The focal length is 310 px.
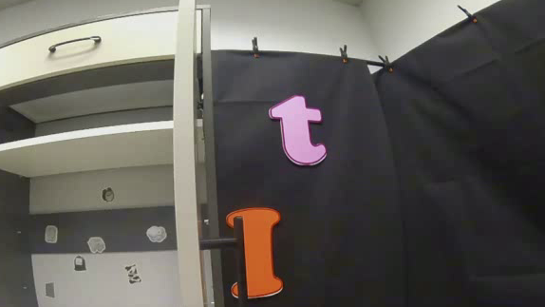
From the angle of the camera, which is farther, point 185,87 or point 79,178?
point 79,178

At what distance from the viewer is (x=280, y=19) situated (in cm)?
218.2

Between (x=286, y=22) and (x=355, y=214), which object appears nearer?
(x=355, y=214)

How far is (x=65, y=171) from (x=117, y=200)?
0.17m

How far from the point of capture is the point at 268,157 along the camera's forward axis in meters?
1.05

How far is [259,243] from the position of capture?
3.089 feet

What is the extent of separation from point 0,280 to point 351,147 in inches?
46.99

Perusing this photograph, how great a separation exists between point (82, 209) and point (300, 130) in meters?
0.78

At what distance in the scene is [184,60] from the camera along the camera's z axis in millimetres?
242

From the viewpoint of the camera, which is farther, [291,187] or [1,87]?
[291,187]

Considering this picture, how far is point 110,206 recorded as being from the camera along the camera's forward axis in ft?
2.29

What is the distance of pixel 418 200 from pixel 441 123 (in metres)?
0.33

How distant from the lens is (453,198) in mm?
887

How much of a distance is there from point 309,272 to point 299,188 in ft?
1.06

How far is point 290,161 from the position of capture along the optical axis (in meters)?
1.06

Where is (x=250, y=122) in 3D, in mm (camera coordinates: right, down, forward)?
(-77, -130, 1092)

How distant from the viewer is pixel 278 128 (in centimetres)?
110.1

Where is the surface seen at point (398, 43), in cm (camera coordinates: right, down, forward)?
(96.0, -100.0, 206.3)

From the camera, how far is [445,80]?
99.2cm

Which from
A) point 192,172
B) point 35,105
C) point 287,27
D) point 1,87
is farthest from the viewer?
point 287,27

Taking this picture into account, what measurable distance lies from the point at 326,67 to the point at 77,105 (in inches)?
38.46

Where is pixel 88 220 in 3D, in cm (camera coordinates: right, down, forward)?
(-47.8, 17.9, 67.2)

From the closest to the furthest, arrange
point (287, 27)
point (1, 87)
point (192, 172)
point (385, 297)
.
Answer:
1. point (192, 172)
2. point (1, 87)
3. point (385, 297)
4. point (287, 27)
